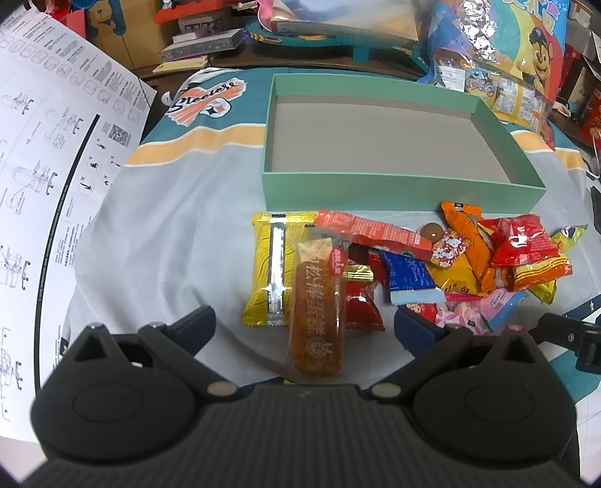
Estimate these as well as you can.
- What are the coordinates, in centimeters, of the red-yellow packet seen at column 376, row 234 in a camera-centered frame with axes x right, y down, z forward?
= (7.0, -0.6, 25.9)
